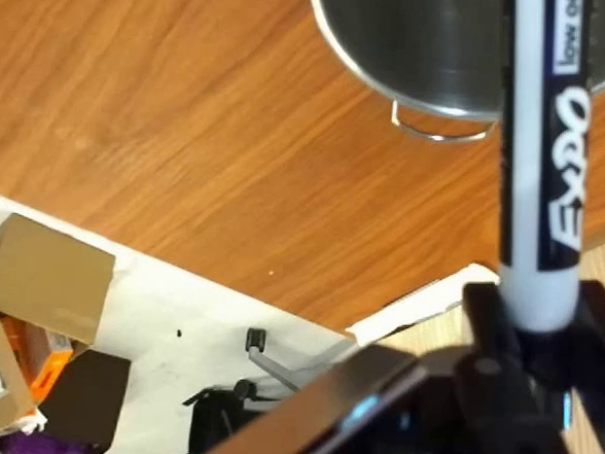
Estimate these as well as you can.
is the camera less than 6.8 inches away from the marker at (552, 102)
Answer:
Yes
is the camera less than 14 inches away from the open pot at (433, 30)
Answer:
Yes
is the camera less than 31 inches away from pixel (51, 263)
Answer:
No
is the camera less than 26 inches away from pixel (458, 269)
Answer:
Yes
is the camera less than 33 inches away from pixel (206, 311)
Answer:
No
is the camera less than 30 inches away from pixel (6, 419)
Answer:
No
